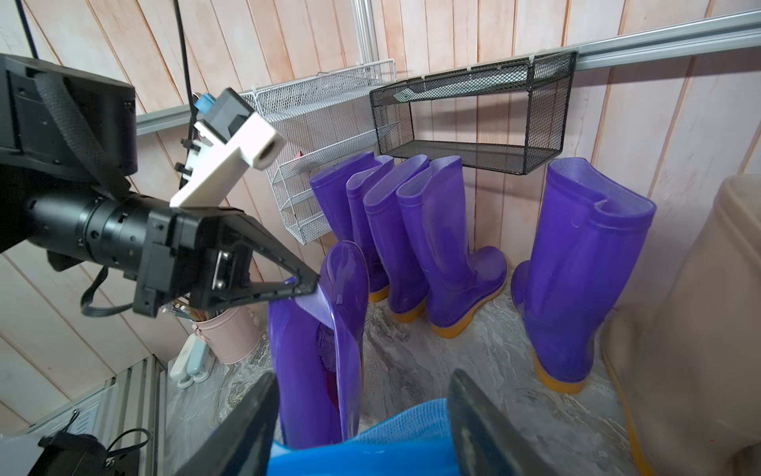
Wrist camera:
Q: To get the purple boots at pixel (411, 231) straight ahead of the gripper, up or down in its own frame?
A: Down.
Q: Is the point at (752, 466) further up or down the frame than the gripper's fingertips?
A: Down.
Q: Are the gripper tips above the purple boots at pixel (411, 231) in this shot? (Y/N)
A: N.
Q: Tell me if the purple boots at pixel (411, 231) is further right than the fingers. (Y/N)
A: Y.
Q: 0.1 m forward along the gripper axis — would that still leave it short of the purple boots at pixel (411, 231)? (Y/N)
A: Y.
